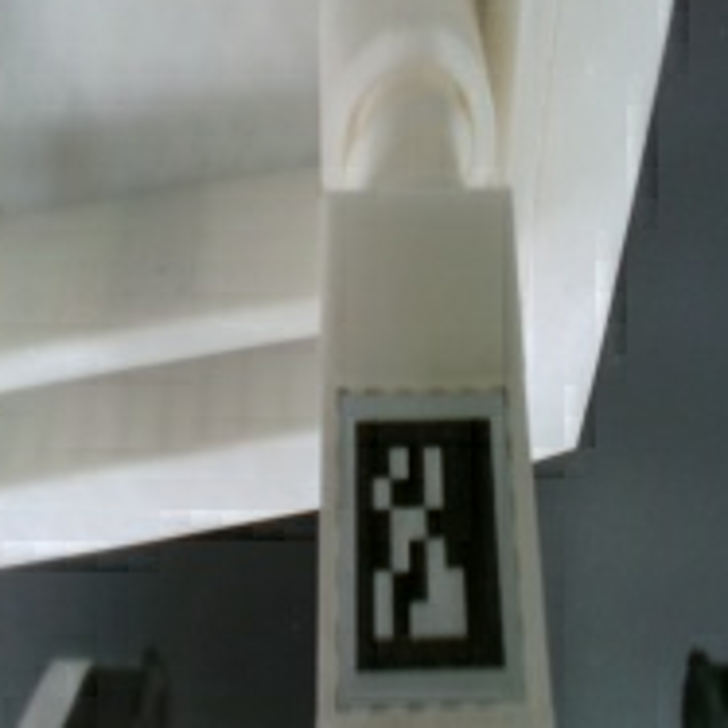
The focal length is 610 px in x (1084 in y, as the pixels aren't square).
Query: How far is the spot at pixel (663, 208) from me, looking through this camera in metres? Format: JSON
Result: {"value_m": 0.169}
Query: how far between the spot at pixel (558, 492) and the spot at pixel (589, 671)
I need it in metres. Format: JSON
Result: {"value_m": 0.105}
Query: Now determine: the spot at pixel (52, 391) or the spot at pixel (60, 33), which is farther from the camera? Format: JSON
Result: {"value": "spot at pixel (52, 391)"}
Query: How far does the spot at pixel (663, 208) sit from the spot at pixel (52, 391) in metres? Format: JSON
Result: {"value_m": 0.165}
